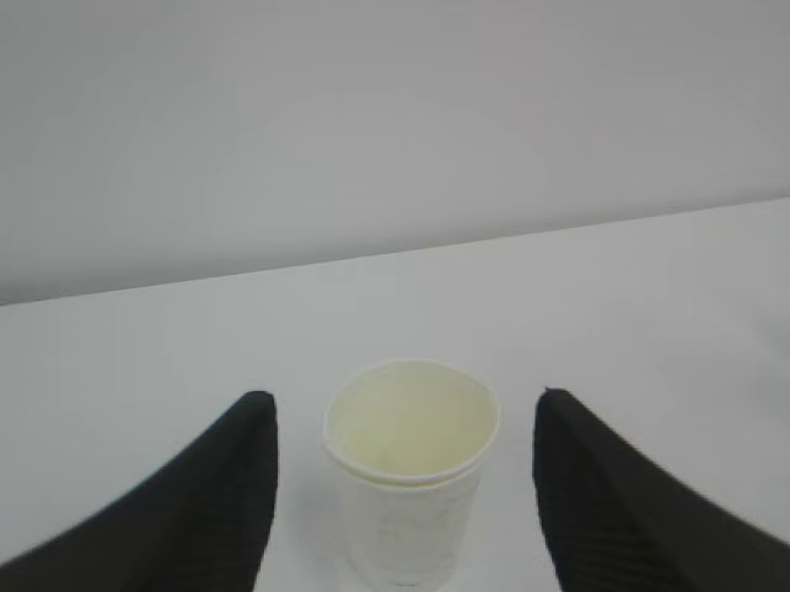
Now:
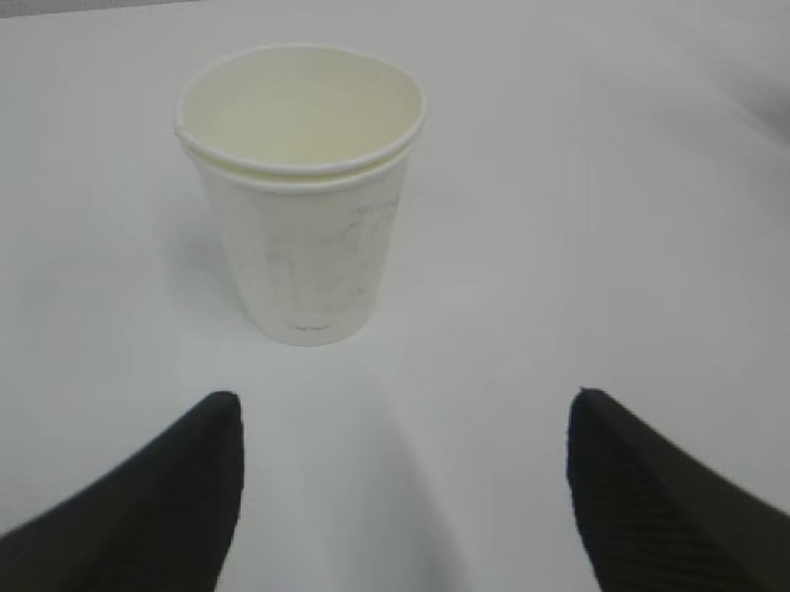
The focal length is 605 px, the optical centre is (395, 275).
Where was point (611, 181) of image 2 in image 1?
[663, 438]
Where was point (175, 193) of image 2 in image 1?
[297, 445]
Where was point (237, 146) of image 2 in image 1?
[357, 437]
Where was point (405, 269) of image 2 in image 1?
[483, 524]
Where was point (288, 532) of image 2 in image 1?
out of view
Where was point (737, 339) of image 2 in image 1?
out of view
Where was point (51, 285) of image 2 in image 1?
hidden
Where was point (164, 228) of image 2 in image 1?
[289, 480]
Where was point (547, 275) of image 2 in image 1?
hidden
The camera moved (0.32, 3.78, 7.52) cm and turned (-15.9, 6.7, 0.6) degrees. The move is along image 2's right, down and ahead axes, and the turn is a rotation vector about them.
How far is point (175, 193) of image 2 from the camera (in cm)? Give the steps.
In image 1: (297, 445)
Lens distortion: small
Corrected for the turn = (297, 445) rotated by (15.9, -6.7, -0.6) degrees = (228, 276)
Shift in y = 276 - 193 = 83 px
Pixels from centre = 276 - 275 = 1 px
Depth = (focal length * move down - pixels from centre * move ahead) / shift = (605 * 3.78 - 1 * 7.52) / 83 = (2286.9 - 7.52) / 83 = 2279.38 / 83 = 27.5 cm
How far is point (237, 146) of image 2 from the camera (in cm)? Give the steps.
In image 1: (357, 437)
Lens distortion: small
Corrected for the turn = (357, 437) rotated by (15.9, -6.7, -0.6) degrees = (288, 267)
Shift in y = 267 - 146 = 121 px
Pixels from centre = 267 - 275 = -8 px
Depth = (focal length * move down - pixels from centre * move ahead) / shift = (605 * 3.78 - (-8) * 7.52) / 121 = (2286.9 - (-60.16)) / 121 = 2347.06 / 121 = 19.4 cm
